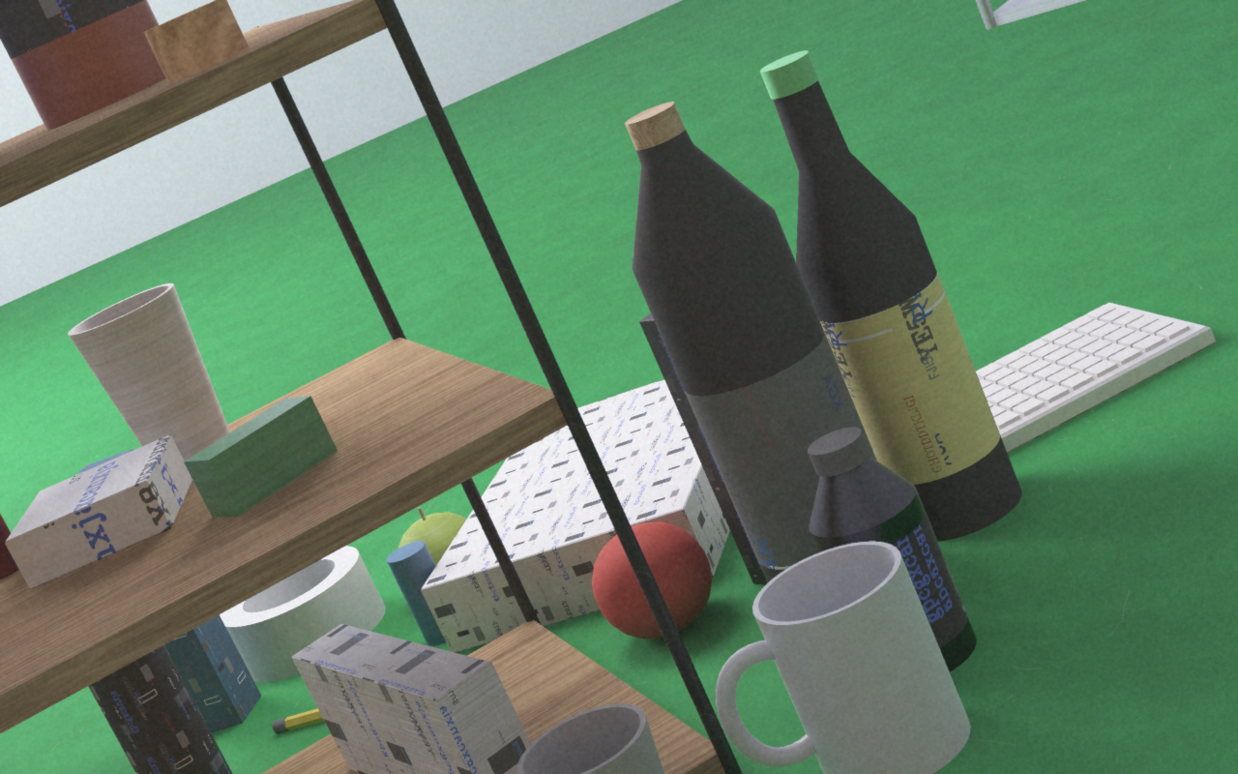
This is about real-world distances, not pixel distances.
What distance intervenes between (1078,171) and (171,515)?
3.482ft

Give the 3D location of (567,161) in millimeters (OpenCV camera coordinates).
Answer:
(-82, -357, 3100)

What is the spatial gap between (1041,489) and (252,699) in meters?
0.585

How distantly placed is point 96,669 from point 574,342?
1.143 m

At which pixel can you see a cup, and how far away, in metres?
(153, 370), 1.118 metres

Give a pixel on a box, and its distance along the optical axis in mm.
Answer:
[411,705], 1052 mm

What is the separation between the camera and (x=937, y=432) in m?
1.162

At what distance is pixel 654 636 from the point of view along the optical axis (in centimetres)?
120.9

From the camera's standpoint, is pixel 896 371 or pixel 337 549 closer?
pixel 337 549

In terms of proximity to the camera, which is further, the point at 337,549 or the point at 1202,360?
the point at 1202,360

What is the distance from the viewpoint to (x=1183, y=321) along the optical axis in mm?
1320

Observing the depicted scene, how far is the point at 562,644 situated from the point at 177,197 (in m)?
3.473

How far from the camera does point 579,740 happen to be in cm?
94.9

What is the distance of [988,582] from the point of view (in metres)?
1.110

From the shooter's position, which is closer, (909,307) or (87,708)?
(909,307)

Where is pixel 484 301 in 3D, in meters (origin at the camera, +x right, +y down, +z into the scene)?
(-0.163, -0.104, 2.376)

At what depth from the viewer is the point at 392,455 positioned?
98.7 centimetres

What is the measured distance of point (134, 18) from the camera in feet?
3.278

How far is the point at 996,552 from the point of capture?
1.142m
